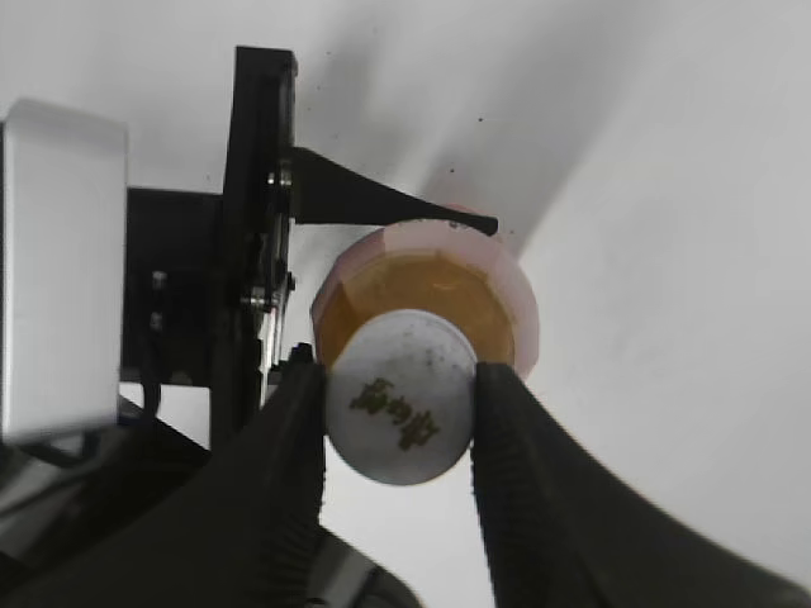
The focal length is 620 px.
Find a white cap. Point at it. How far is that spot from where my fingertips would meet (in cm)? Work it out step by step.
Where the fingertips would meet: pixel (402, 411), depth ≈ 12.1 cm
White cap: pixel (403, 374), depth ≈ 10.6 cm
Forward = object depth - fingertip depth = 10.6 - 12.1 = -1.5 cm
Right of the fingertips ≈ 0.0 cm
Down from the fingertips ≈ -1.0 cm
Total distance = sqrt(forward^2 + right^2 + down^2) = sqrt((-1.5)^2 + 0.0^2 + (-1.0)^2) = 1.8 cm
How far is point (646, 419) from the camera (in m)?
0.328
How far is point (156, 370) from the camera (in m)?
0.183
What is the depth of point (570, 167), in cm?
31.4
